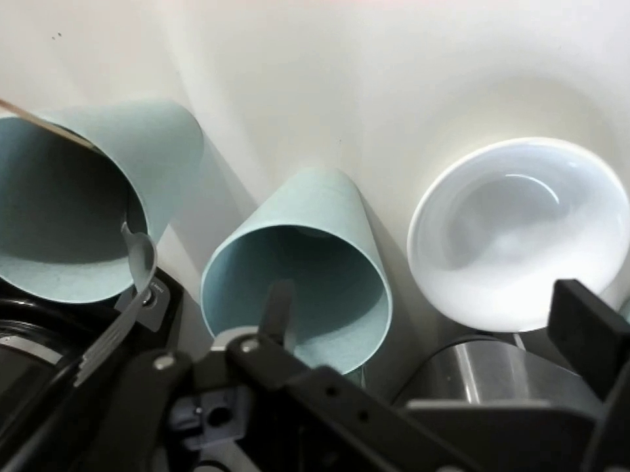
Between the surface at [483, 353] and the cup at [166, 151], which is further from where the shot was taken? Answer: the surface at [483, 353]
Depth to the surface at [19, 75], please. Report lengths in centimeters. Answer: 31.8 centimeters
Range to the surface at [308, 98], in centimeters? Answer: 30.4 centimeters
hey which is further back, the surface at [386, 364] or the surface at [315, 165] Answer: the surface at [386, 364]
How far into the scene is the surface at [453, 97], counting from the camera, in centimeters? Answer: 29.2 centimeters
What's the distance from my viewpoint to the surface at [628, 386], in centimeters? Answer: 9.0 centimeters
